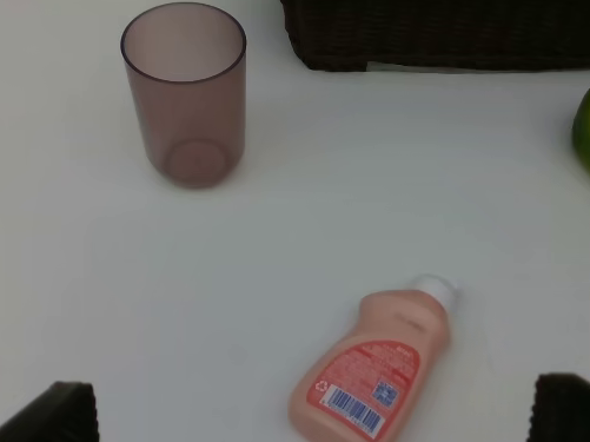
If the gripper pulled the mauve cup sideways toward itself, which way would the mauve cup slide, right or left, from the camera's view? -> Right
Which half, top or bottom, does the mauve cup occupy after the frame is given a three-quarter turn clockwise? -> Bottom
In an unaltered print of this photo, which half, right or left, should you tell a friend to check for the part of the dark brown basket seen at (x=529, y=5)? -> Right
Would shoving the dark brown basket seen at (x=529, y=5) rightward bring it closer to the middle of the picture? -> No
